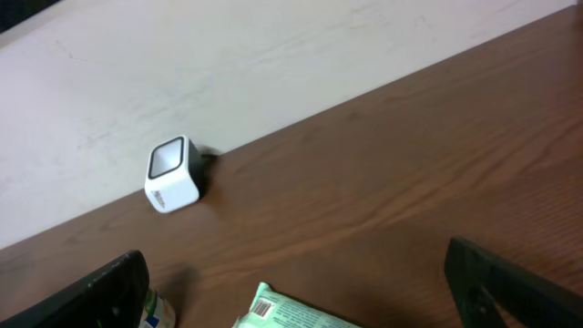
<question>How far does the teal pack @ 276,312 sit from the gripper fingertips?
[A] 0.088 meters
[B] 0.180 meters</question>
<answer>B</answer>
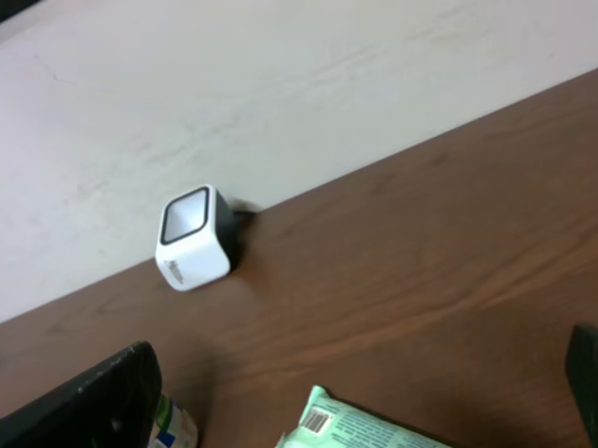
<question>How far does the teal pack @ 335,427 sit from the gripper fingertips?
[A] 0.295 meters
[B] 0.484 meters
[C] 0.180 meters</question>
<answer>C</answer>
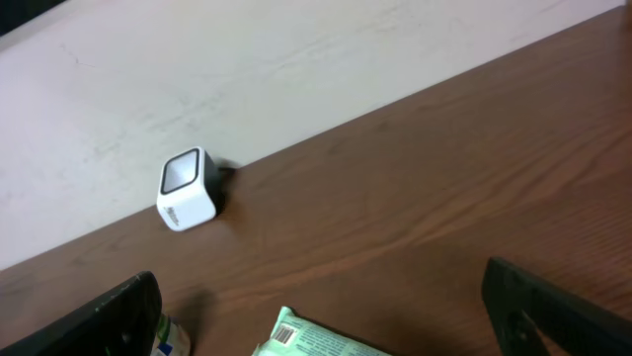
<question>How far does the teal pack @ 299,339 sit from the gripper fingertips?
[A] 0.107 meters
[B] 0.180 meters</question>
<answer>B</answer>
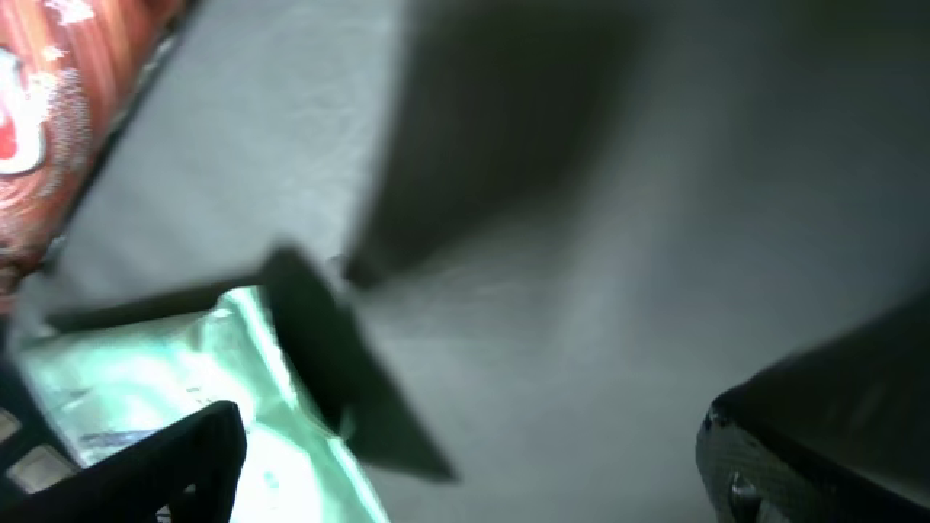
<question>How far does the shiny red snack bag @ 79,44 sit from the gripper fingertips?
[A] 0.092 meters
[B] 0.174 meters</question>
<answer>A</answer>
